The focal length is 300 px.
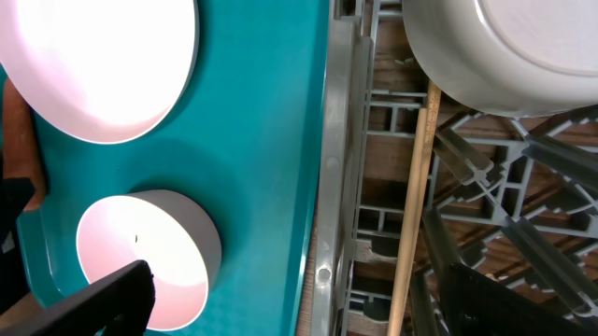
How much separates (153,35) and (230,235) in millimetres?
172

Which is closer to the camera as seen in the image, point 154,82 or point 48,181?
point 154,82

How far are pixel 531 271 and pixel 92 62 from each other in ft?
1.19

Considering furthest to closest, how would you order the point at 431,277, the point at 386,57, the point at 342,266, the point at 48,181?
the point at 48,181 → the point at 431,277 → the point at 386,57 → the point at 342,266

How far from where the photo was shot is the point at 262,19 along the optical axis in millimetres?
210

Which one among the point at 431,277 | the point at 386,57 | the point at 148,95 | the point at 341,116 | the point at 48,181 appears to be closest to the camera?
the point at 341,116

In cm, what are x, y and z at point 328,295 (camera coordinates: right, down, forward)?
(1.5, 5.9, 13.9)

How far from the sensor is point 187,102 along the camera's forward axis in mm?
241

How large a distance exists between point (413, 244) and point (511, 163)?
0.258 feet

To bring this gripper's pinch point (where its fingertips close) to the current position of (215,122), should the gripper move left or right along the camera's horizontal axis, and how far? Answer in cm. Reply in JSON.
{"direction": "left", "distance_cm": 6.4}

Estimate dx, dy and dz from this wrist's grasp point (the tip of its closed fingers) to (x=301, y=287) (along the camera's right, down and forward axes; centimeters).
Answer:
(0.4, 6.4, 15.3)

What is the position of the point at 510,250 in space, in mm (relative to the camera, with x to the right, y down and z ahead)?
(150, 59, 210)

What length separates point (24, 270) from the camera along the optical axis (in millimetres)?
332

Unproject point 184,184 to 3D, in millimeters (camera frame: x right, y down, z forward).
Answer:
(-97, 15, 263)

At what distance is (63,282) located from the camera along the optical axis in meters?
0.34

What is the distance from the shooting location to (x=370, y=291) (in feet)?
0.75

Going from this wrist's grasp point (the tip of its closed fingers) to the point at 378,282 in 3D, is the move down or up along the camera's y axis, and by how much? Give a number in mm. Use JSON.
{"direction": "down", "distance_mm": 55}

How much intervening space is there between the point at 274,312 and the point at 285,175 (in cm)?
13.3

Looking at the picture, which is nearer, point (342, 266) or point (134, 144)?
point (342, 266)

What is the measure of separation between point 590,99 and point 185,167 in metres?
0.25

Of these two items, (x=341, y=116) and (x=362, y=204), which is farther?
(x=362, y=204)

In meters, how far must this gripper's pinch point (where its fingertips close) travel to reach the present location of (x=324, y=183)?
0.04

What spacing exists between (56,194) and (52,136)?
61mm

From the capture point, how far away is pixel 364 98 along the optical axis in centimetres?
17.4

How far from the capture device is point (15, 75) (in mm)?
249

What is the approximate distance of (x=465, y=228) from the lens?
0.21 meters

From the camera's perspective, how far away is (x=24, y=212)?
308 millimetres
